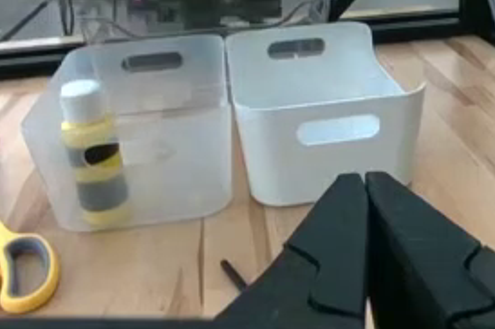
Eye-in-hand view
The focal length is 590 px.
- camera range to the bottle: 37.7 centimeters
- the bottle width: 3.5 centimeters
